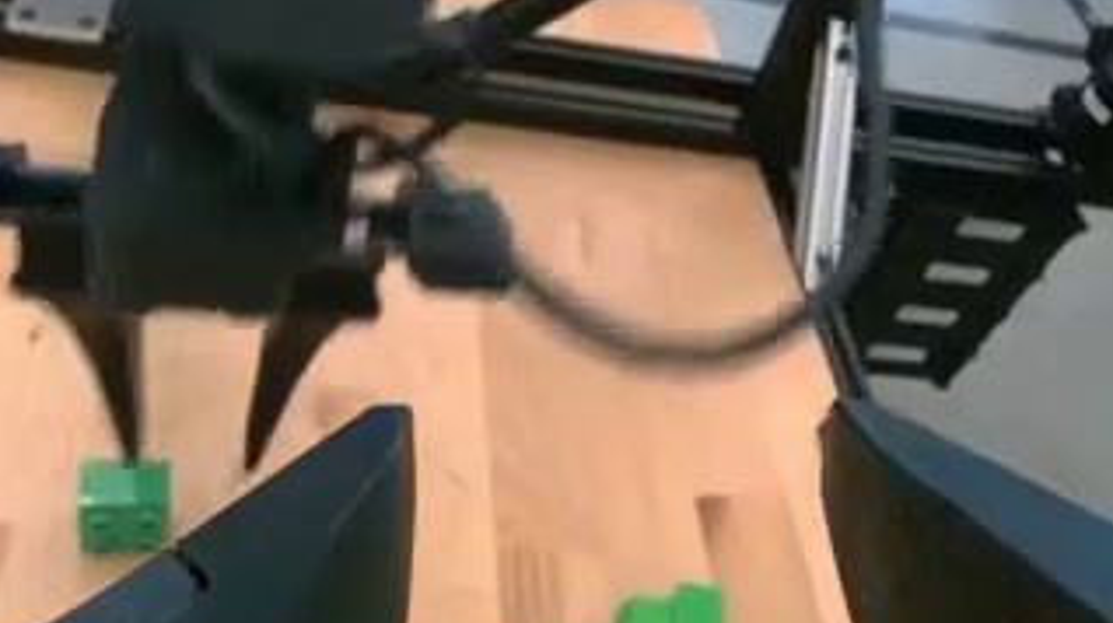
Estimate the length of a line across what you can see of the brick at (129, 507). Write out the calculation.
Physical size ≈ 3.3 cm
Opposite edges: (78, 507), (169, 507)
Apparent size = 169 − 78 = 91 px
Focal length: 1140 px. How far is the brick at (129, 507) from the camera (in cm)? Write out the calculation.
Depth = focal length × physical size / apparent size = 1140 × 3.3 / 91 = 41.3 cm
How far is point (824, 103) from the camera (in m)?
0.636
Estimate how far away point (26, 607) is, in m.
0.403
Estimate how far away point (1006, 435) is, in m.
1.770
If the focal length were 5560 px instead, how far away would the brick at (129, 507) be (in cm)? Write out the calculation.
Depth = focal length × physical size / apparent size = 5560 × 3.3 / 91 = 201.6 cm
